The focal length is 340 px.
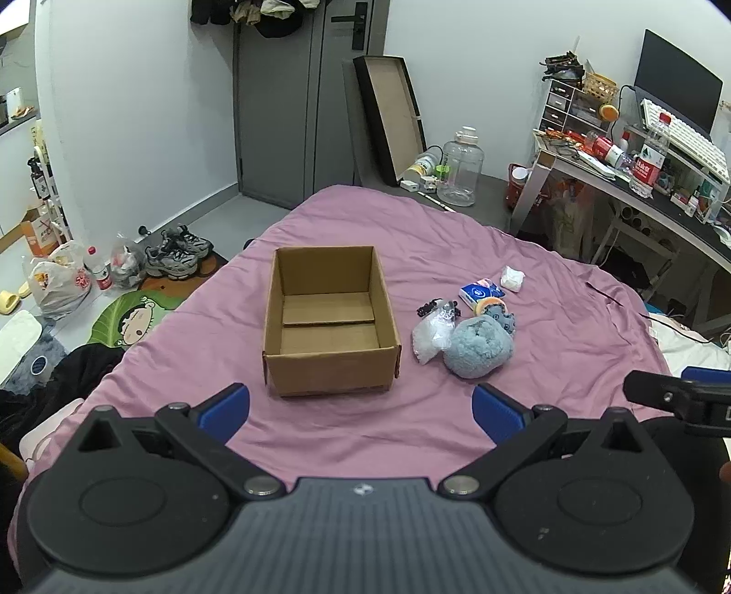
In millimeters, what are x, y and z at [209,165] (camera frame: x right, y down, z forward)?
(-778, -713, 1516)

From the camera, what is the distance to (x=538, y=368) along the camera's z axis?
1.544 feet

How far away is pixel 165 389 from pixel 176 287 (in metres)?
0.933

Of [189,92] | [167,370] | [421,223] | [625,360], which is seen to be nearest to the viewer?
[167,370]

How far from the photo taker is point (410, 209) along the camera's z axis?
2.582 ft

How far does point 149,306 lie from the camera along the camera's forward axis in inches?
43.75

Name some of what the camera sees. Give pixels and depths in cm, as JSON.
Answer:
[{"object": "purple bedsheet", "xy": [567, 365], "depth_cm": 48.6}]

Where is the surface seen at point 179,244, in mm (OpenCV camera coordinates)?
(-745, -247, 1237)

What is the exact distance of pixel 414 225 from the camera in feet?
2.441

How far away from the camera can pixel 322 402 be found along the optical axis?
16.76 inches

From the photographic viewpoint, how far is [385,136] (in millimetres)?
904

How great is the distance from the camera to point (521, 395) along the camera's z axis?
434 mm

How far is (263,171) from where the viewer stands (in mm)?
1649

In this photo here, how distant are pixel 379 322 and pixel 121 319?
108.3 cm

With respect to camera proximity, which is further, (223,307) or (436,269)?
(436,269)

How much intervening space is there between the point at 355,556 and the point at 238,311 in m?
0.521

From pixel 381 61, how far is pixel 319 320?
0.913 metres

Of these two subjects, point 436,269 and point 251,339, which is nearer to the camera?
point 251,339
